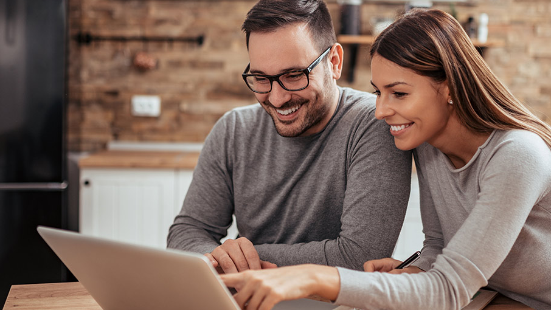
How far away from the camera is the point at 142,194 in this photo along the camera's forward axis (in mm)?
2646

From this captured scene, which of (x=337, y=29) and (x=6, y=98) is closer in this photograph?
(x=6, y=98)

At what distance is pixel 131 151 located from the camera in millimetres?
3110

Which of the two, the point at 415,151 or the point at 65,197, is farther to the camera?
the point at 65,197

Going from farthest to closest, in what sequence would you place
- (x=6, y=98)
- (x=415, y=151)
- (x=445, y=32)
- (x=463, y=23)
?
1. (x=463, y=23)
2. (x=6, y=98)
3. (x=415, y=151)
4. (x=445, y=32)

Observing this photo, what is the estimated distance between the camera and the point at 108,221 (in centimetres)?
267

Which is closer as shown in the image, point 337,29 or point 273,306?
point 273,306

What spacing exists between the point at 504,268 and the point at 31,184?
6.66ft

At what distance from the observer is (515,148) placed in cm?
104

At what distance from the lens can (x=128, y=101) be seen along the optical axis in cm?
314

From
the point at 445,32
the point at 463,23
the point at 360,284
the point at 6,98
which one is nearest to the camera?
the point at 360,284

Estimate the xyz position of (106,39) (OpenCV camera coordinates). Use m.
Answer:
(-0.90, -0.61, 3.09)

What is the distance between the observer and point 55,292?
3.69 ft

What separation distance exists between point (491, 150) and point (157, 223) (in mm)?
1849

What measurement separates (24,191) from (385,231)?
180 centimetres

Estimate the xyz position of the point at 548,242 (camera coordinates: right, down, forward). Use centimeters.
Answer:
(52, 17, 111)

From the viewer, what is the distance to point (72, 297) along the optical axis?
3.61ft

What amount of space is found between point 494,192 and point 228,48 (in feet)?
7.57

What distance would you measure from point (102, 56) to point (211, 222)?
1893 millimetres

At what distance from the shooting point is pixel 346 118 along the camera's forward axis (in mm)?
1469

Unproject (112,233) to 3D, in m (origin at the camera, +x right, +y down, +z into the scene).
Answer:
(-0.74, 0.36, 2.69)

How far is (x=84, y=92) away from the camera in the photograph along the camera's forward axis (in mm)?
3123

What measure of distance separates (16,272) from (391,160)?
1.89 m
